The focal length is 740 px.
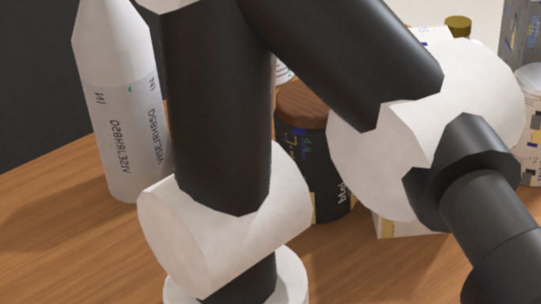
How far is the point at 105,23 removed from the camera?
700 mm

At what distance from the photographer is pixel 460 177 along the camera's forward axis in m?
0.473

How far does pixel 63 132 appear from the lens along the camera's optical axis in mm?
1275

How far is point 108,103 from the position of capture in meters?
0.740

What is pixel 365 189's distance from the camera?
537 millimetres

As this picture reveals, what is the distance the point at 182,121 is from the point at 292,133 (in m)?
0.203

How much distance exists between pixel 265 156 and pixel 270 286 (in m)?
0.145

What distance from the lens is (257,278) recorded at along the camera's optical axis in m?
0.623

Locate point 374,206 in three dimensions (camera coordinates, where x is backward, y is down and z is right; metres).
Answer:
(-0.538, 0.040, 0.076)

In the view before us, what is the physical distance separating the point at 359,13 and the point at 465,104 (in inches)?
3.99

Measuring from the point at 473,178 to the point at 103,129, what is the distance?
42.4 centimetres

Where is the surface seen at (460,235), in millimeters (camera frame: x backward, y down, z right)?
(-459, 52, 118)

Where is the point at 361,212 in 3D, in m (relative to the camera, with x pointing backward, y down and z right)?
(-0.780, 0.064, 0.096)

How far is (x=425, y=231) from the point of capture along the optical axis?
2.436 ft

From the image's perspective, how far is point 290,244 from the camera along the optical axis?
74.9 cm

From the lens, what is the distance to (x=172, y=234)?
580 mm
